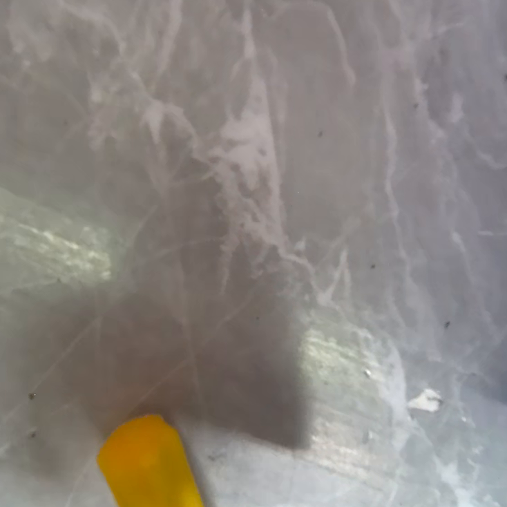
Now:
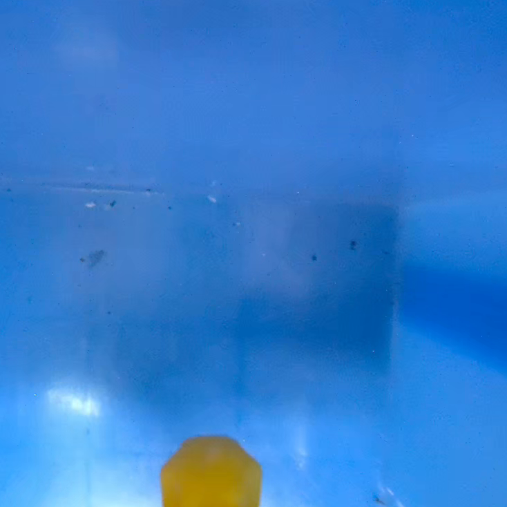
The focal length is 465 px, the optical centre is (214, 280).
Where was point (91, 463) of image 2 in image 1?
out of view
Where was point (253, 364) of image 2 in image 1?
out of view
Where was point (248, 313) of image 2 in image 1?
out of view
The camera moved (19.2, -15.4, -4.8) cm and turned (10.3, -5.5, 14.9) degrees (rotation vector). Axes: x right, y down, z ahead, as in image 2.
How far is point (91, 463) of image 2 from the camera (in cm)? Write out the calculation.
Match in image 1: out of view, so can't triangulate
Depth by eye ≈ 13.3 cm
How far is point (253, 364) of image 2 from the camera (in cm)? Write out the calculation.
Match in image 1: out of view, so can't triangulate
Depth by eye ≈ 13.1 cm
